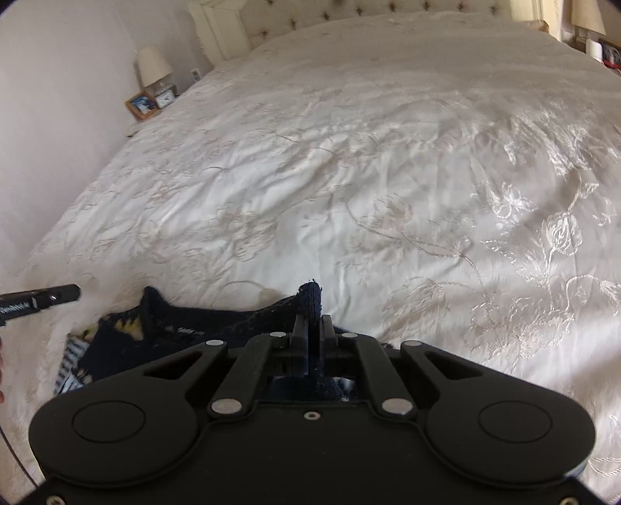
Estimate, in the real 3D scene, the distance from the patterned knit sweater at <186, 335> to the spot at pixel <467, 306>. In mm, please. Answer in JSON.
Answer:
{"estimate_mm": 233}
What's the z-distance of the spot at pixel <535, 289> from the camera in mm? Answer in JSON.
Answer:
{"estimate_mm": 181}
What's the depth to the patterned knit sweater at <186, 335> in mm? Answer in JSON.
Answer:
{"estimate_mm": 231}
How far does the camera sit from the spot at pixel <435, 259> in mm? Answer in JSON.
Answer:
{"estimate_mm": 226}
